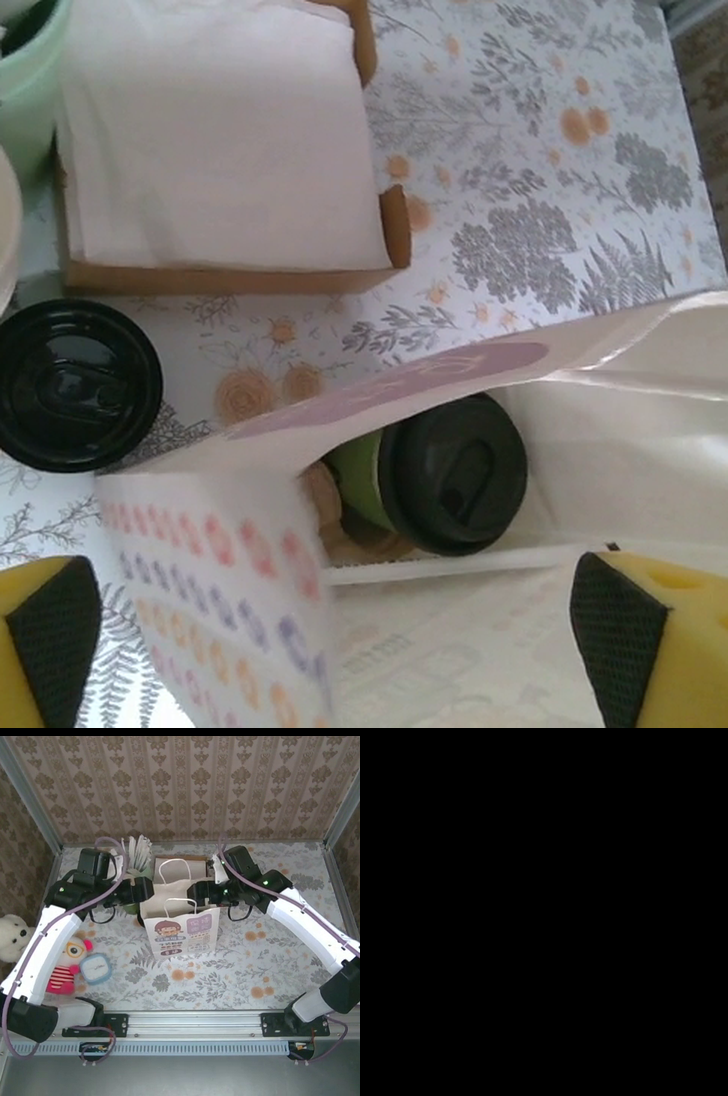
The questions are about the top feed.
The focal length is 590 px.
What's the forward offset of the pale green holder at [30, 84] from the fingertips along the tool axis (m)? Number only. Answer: 0.172
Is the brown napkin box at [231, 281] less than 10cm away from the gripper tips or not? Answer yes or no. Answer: no
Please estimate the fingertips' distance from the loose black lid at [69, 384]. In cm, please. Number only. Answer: 26.1
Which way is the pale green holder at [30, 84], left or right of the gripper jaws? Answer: left
